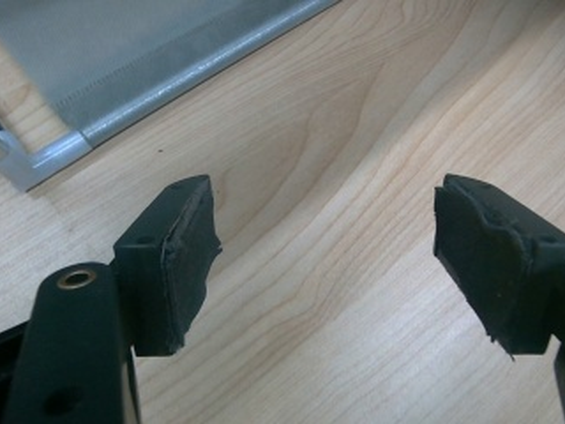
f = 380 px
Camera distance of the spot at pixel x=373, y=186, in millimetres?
190 mm
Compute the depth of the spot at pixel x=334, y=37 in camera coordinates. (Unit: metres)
0.218 m
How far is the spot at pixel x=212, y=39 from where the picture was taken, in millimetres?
207 mm
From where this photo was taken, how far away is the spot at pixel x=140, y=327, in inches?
3.1 in
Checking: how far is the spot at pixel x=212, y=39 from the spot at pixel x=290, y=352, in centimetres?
16.3 cm
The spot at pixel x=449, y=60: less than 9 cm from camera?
no
